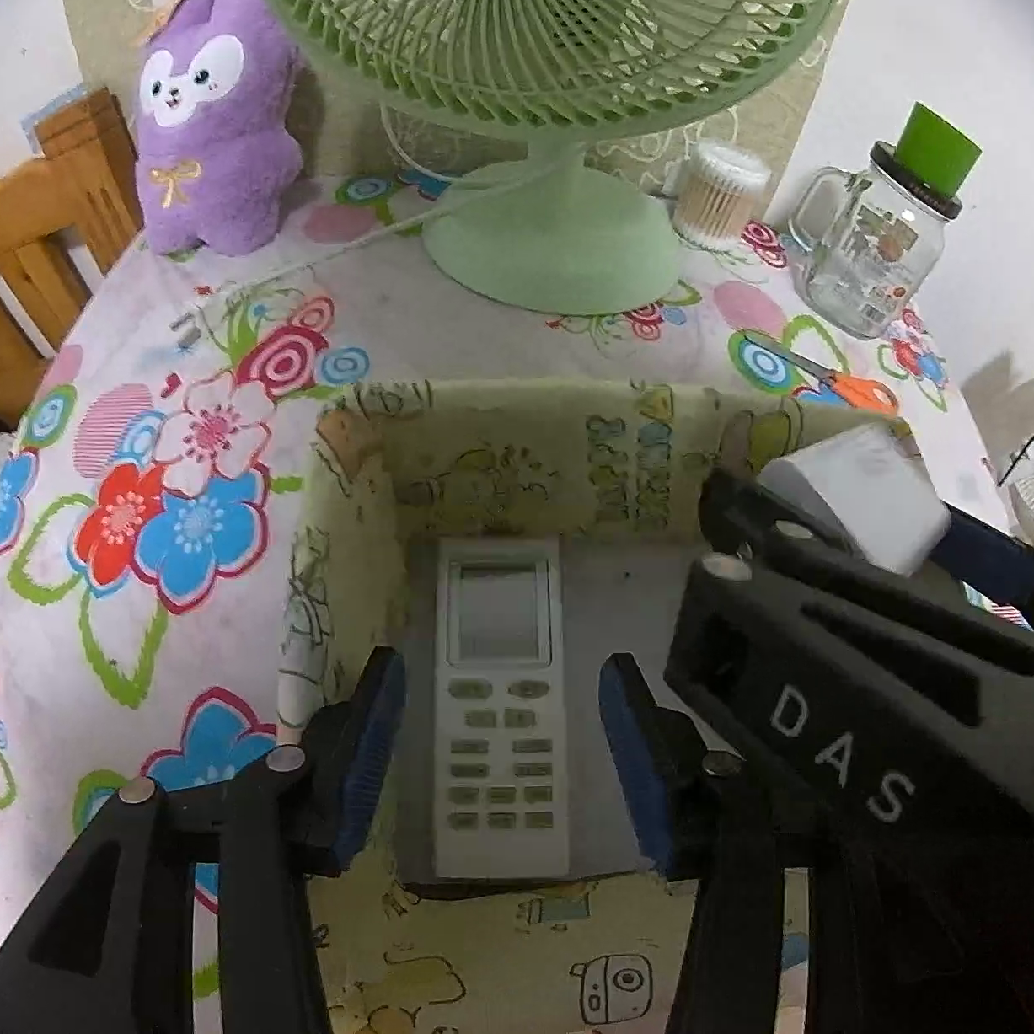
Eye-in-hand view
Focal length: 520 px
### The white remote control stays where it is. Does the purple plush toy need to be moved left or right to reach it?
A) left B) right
B

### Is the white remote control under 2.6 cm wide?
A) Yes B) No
B

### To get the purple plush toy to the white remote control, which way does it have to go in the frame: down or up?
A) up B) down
B

